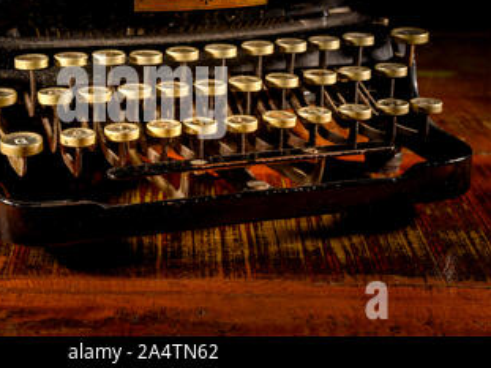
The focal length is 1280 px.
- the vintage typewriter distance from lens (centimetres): 64.1
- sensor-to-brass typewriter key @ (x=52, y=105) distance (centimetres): 60.9
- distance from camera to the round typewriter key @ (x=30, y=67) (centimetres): 61.1
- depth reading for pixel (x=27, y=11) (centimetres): 61.8
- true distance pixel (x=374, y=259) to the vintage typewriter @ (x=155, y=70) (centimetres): 14.3
